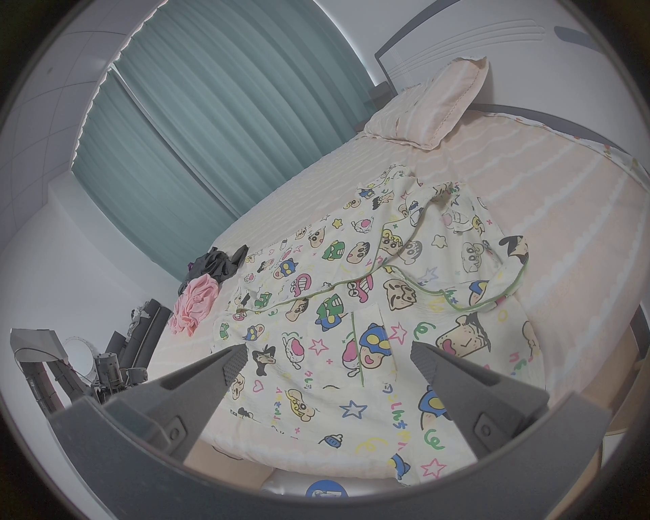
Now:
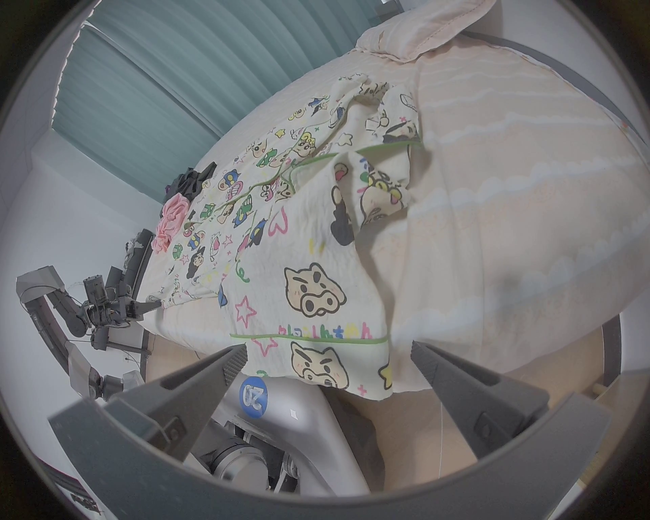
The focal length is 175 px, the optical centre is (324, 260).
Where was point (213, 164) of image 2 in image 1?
[245, 246]
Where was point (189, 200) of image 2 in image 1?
[218, 283]
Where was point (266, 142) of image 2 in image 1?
[324, 232]
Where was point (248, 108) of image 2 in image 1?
[263, 190]
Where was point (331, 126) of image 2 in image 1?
[414, 225]
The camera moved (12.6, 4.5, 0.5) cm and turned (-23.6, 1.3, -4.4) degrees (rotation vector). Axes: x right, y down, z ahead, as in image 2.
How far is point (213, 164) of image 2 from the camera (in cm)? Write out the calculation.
Match in image 1: (245, 246)
Lens distortion: too large to triangulate
Depth by eye ≈ 57.4 cm
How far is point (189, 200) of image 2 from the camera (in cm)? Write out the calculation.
Match in image 1: (218, 283)
Lens distortion: too large to triangulate
Depth by eye ≈ 58.5 cm
